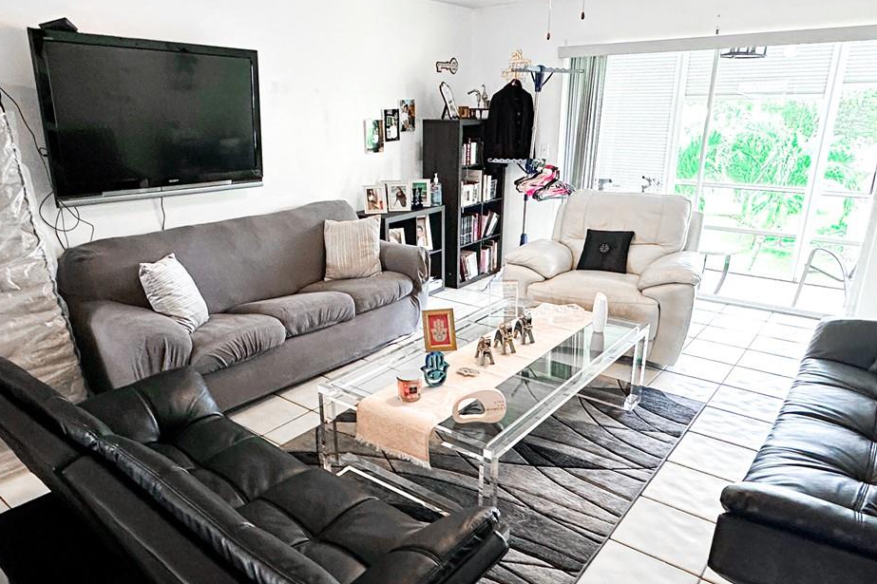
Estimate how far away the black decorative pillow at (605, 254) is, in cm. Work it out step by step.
Opposite edges: (576, 268), (633, 232)
Real span ≈ 45.7 cm
Span in the image = √((633 - 576)² + (268 - 232)²) = 67 px
Focal length ≈ 600 px
Depth = focal length × real span / span in the image = 600 × 45.7 / 67 = 409.3 cm
